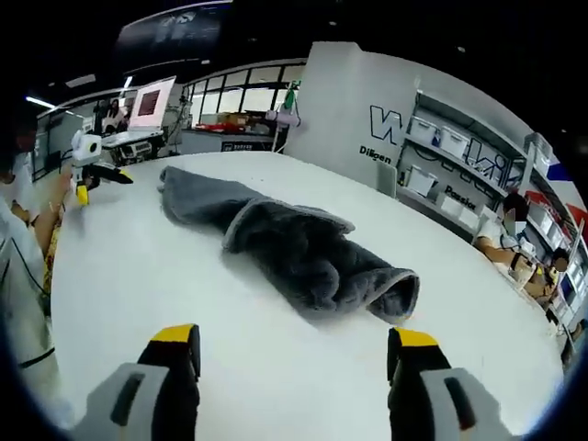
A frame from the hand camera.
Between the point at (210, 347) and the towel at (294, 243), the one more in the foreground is the point at (210, 347).
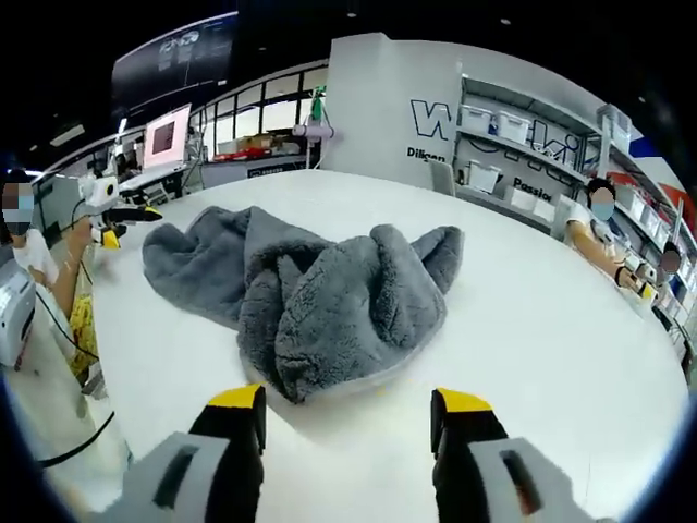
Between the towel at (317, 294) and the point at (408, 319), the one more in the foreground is the towel at (317, 294).
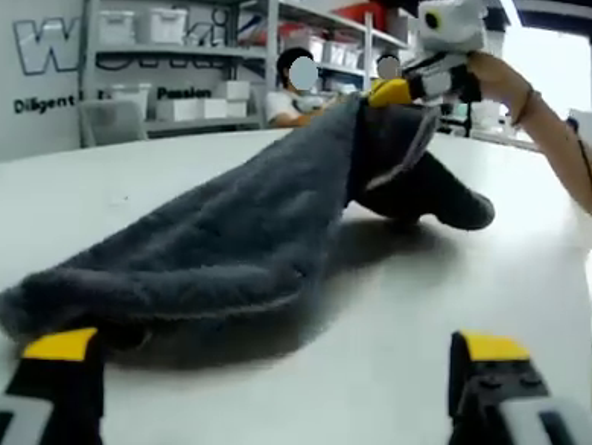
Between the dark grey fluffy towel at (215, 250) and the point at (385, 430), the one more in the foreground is the point at (385, 430).
